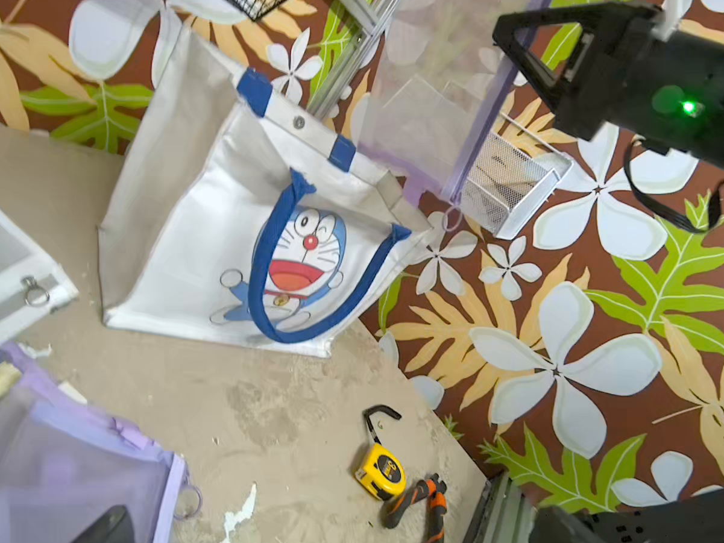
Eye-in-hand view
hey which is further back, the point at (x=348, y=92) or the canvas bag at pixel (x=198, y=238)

The point at (x=348, y=92) is deeper.

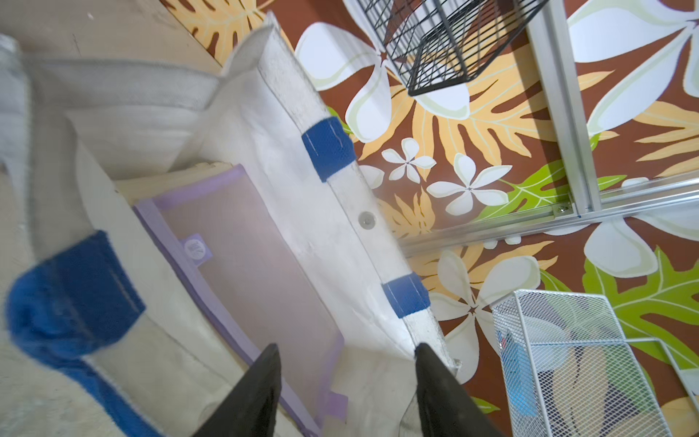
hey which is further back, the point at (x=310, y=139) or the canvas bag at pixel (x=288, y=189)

The canvas bag at pixel (x=288, y=189) is deeper.

